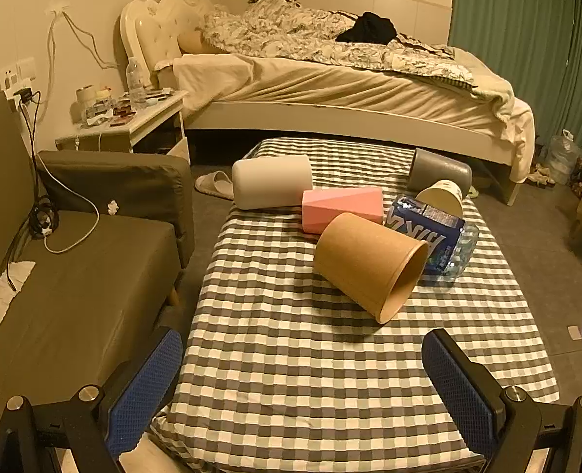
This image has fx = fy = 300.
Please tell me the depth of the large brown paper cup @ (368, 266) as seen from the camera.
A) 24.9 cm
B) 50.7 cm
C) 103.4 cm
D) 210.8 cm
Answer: A)
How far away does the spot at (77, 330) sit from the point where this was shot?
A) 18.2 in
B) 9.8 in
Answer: A)
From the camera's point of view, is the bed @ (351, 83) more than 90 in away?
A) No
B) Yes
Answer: A)
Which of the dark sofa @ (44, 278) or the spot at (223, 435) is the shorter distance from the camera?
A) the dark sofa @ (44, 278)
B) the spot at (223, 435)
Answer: B)
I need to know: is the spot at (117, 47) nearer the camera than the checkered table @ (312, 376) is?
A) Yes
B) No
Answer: B)
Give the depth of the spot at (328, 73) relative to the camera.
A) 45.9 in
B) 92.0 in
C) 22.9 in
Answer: A)
